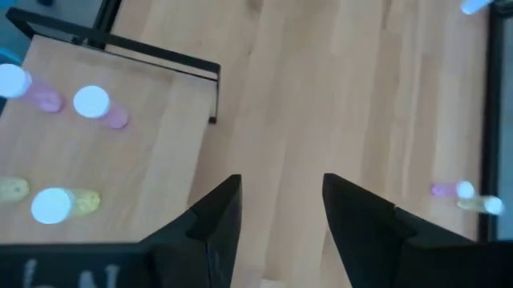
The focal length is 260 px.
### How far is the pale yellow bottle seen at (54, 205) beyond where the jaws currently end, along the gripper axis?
Around 6.7 centimetres.

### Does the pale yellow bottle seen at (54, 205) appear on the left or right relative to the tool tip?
Left.

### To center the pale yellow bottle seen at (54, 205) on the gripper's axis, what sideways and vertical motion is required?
Left by 16.3 centimetres; down by 5.8 centimetres.

